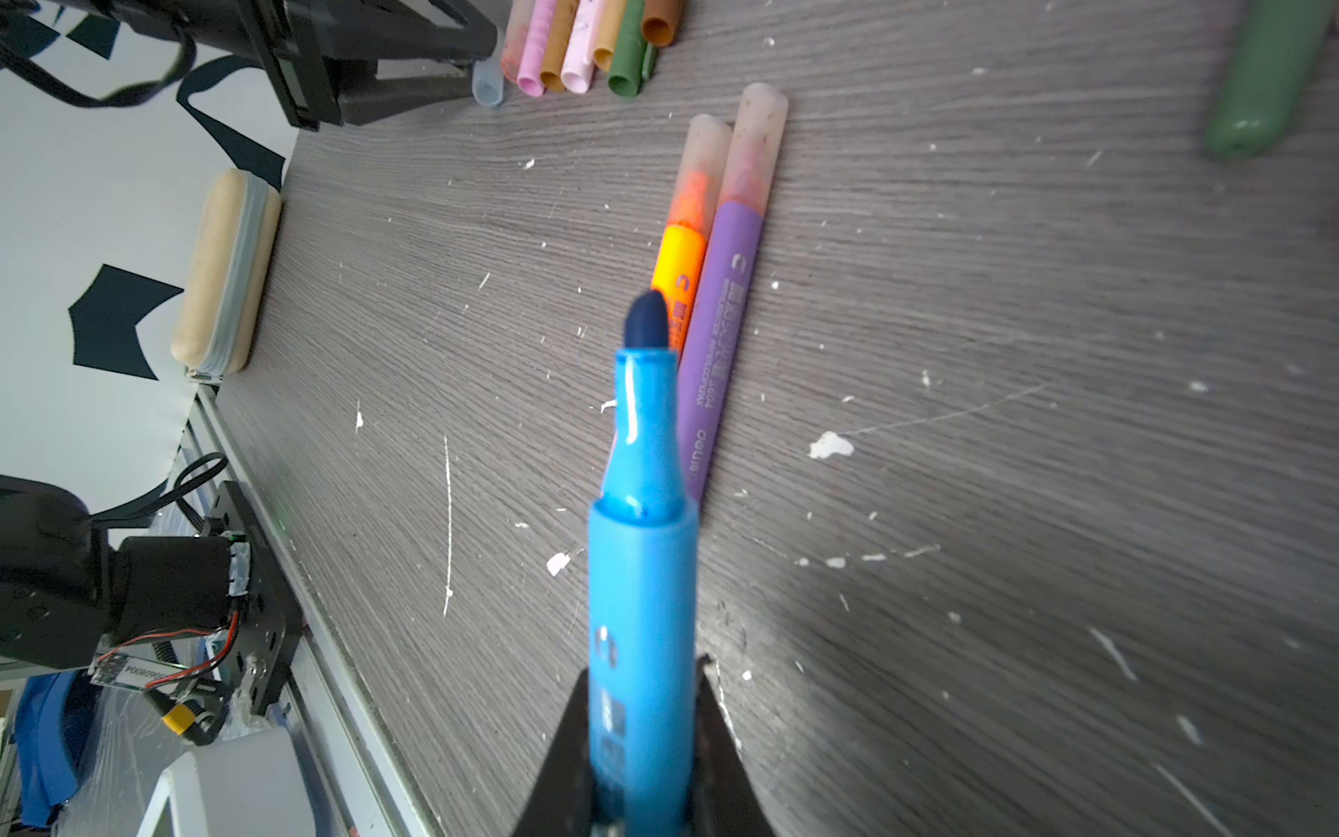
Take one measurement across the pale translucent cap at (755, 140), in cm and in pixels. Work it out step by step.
Real size ≈ 3.6 cm
Edge pixels: (742, 202), (768, 85)
Apparent size = √((768 - 742)² + (202 - 85)²) = 120 px
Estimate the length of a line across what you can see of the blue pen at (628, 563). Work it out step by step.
Real size ≈ 1.3 cm
Edge pixels: (588, 563), (696, 563)
Apparent size = 696 - 588 = 108 px
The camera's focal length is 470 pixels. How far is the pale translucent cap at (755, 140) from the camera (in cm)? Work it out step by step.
Distance from the camera = focal length × real size / apparent size = 470 × 3.6 / 120 = 14.1 cm
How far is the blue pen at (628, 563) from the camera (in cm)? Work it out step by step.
Distance from the camera = focal length × real size / apparent size = 470 × 1.3 / 108 = 5.7 cm
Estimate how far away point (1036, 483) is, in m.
0.10
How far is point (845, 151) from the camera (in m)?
0.14
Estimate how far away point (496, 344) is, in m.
0.22
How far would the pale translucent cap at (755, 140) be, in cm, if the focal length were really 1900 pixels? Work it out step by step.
Distance from the camera = focal length × real size / apparent size = 1900 × 3.6 / 120 = 57.0 cm
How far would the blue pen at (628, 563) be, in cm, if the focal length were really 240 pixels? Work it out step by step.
Distance from the camera = focal length × real size / apparent size = 240 × 1.3 / 108 = 2.9 cm
